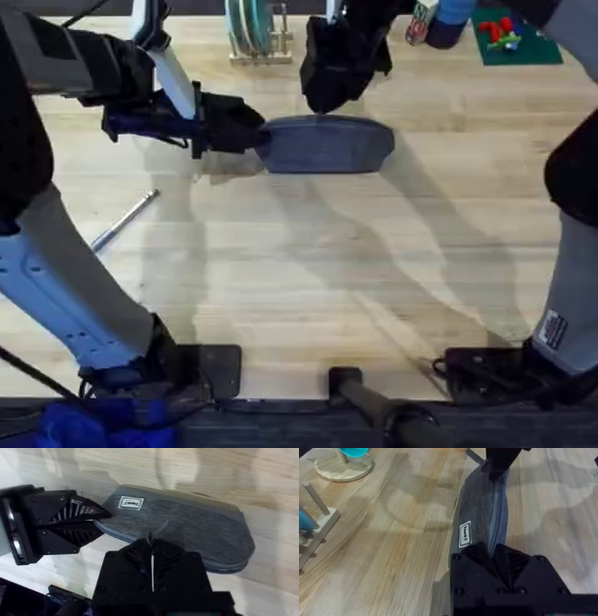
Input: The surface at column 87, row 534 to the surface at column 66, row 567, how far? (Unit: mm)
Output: Approx. 267 mm
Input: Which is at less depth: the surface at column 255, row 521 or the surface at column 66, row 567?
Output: The surface at column 255, row 521
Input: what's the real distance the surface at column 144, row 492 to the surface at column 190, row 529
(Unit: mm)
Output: Approx. 94 mm
